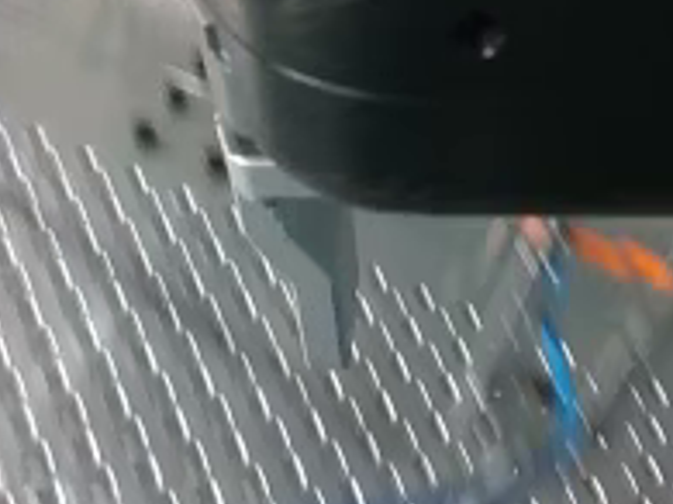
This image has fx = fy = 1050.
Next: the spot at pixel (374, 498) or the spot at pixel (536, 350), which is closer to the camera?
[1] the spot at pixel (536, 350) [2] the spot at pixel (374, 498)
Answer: [2] the spot at pixel (374, 498)
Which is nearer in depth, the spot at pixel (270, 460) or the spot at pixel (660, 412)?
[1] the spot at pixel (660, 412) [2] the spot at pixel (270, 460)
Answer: [2] the spot at pixel (270, 460)
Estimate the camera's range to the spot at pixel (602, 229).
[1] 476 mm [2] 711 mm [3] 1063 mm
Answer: [1] 476 mm
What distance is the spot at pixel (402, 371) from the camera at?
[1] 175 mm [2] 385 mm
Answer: [2] 385 mm
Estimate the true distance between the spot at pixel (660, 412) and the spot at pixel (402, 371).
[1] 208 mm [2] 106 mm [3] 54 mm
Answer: [2] 106 mm
